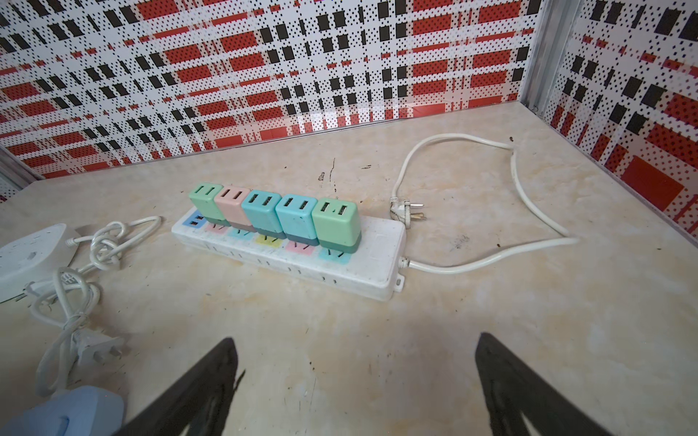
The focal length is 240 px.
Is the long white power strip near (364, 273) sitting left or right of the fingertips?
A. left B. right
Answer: B.
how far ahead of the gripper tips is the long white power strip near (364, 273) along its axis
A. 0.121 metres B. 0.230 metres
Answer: A.
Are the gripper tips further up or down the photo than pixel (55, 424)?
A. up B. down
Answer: A.
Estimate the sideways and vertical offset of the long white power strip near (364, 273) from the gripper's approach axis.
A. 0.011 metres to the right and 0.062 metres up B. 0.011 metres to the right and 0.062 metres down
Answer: B.
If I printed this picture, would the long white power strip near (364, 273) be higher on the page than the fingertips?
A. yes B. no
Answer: A.
